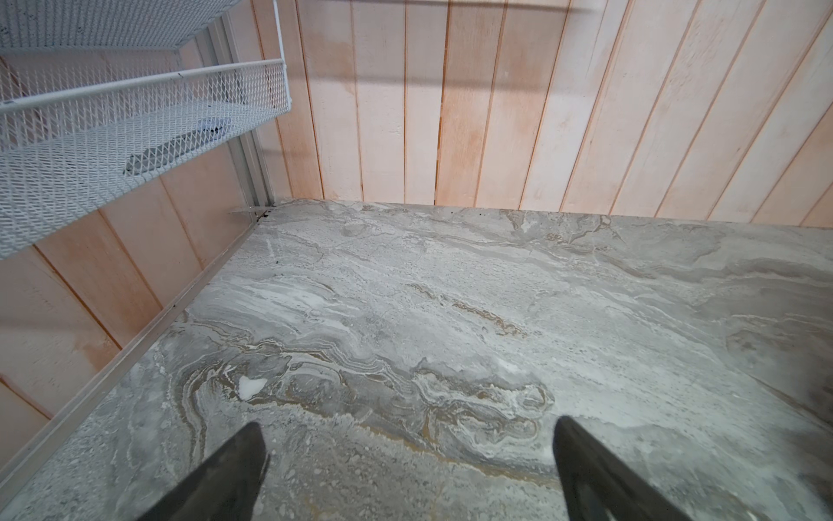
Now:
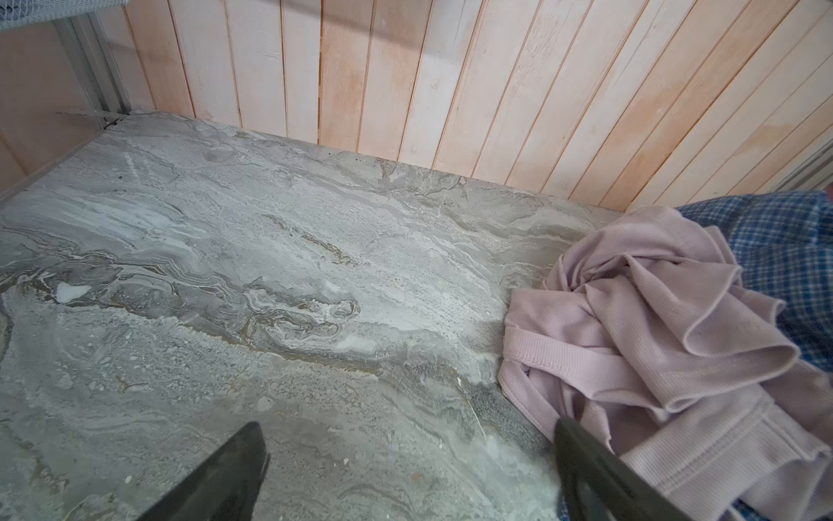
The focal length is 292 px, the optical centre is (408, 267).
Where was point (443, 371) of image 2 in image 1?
[718, 500]
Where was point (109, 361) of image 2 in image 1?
[294, 475]
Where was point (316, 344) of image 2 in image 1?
[517, 451]
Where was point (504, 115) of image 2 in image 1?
[651, 138]
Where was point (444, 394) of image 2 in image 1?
out of view
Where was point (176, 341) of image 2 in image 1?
[356, 446]
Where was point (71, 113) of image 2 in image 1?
[234, 212]
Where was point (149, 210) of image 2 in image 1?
[305, 291]
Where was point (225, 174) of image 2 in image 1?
[363, 247]
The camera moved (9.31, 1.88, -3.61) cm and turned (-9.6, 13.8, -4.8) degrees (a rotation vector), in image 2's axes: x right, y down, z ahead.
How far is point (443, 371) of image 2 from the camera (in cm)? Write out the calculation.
Same point in image 1: (718, 500)
Lens distortion: small, but non-square pixels can throw off triangulation
Estimated depth ≈ 26.6 cm
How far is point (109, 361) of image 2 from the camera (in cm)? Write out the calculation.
Same point in image 1: (294, 475)
Lens distortion: small, but non-square pixels can throw off triangulation
Estimated depth ≈ 20.8 cm
